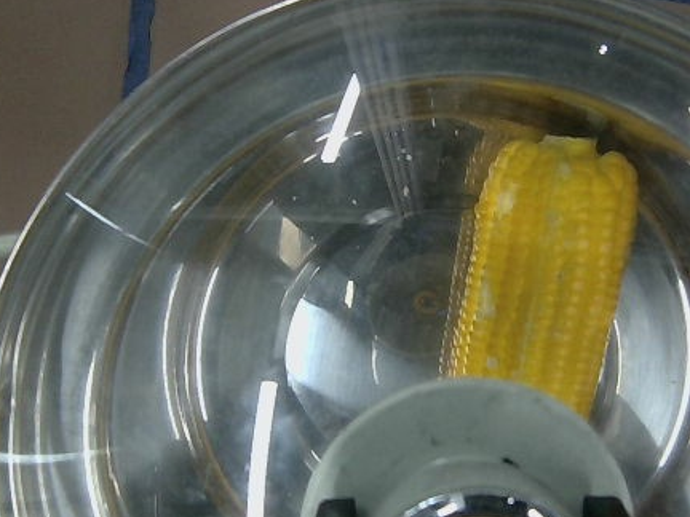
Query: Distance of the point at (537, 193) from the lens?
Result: About 221 mm from the camera.
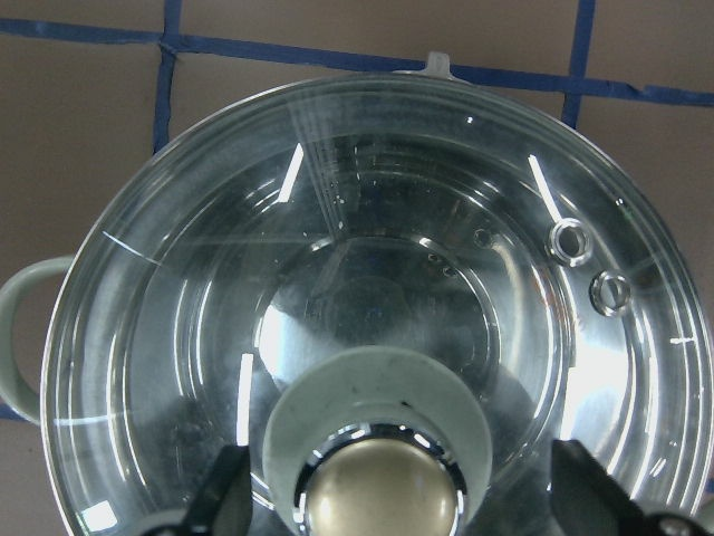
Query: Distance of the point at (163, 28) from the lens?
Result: About 306 mm from the camera.
